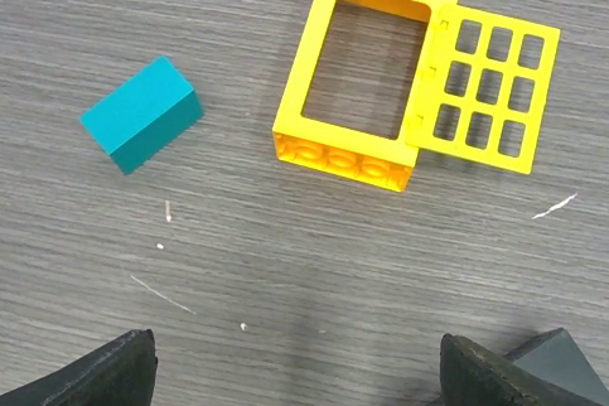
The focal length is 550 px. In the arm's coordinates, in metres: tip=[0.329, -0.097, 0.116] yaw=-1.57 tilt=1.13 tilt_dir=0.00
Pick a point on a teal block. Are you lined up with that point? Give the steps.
Teal block: pixel (136, 121)
Where the gripper would land if it went straight down: (296, 378)
Error right in the picture ~ -0.073 m
Error up in the picture ~ 0.112 m
Picture right, in the arm's axes = (cos(yaw), sin(yaw)) = (cos(-1.57), sin(-1.57)) = (0.001, -1.000)
Picture up, in the arm's axes = (-sin(yaw), cos(yaw)) = (1.000, 0.001)
Move = error right * picture right + error up * picture up = -0.073 * (0.001, -1.000) + 0.112 * (1.000, 0.001) = (0.112, 0.073) m
Target = tip + move = (0.329, -0.097) + (0.112, 0.073) = (0.441, -0.024) m
Distance to move = sqrt(0.112**2 + 0.073**2) = 0.134 m
Lined up (within 0.02 m)? 0.134 >= 0.02, so no
